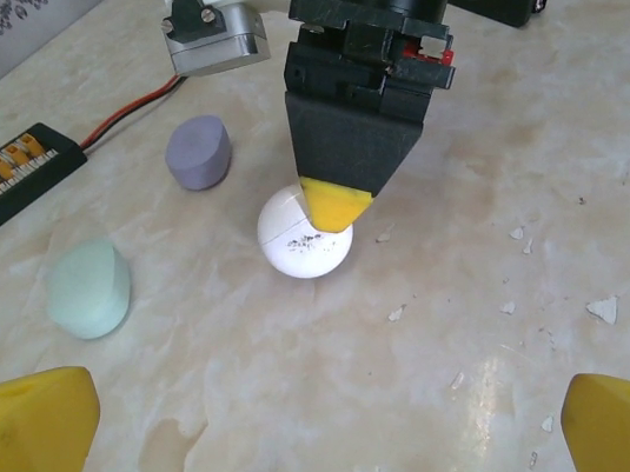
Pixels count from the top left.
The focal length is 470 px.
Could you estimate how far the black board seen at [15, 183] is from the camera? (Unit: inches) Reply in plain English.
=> From where the picture was taken, the black board seen at [15, 183] is about 13.8 in away.
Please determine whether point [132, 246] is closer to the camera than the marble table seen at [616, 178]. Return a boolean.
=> false
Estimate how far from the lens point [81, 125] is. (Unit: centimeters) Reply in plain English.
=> Point [81, 125] is at a depth of 42.1 cm.
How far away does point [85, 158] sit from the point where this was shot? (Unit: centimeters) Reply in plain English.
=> Relative to the camera, point [85, 158] sits at a depth of 37.7 cm.
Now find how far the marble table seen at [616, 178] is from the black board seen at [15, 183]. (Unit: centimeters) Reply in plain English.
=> The distance from the black board seen at [15, 183] to the marble table seen at [616, 178] is 41.0 cm.
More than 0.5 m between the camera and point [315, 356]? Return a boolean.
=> false
